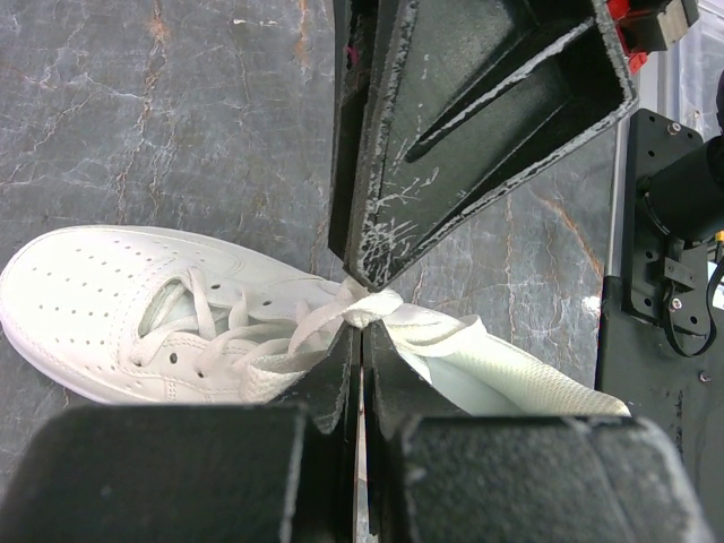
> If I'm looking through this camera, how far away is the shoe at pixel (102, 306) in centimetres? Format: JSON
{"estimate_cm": 18.4}
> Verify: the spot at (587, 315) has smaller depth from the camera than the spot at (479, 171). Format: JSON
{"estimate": false}
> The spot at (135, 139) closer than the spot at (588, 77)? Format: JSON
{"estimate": false}
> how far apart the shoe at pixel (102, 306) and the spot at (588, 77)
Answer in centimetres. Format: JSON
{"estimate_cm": 19.2}
